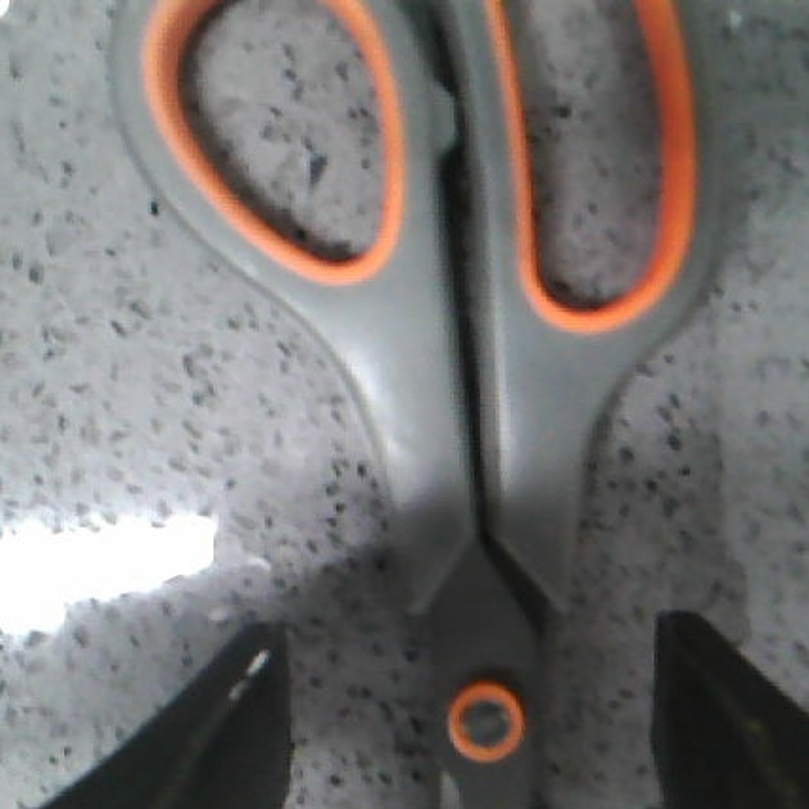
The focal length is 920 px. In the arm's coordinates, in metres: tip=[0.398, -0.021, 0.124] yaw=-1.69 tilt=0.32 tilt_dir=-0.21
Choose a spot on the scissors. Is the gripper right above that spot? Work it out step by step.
Scissors: pixel (477, 378)
Where the gripper would land: (474, 663)
Error right in the picture ≈ 0.001 m
Error up in the picture ≈ 0.039 m
Picture right, in the arm's axes = (cos(yaw), sin(yaw)) = (cos(-1.69), sin(-1.69)) = (-0.119, -0.993)
Picture up, in the arm's axes = (-sin(yaw), cos(yaw)) = (0.993, -0.119)
Move = error right × picture right + error up × picture up = 0.001 × (-0.119, -0.993) + 0.039 × (0.993, -0.119) = (0.039, -0.006) m
Goal = tip + move = (0.398, -0.021) + (0.039, -0.006) = (0.437, -0.027) m
Distance to move = √(0.039² + (-0.006)²) = 0.039 m
Lined up (within 0.02 m)? 0.039 ≥ 0.02, so no
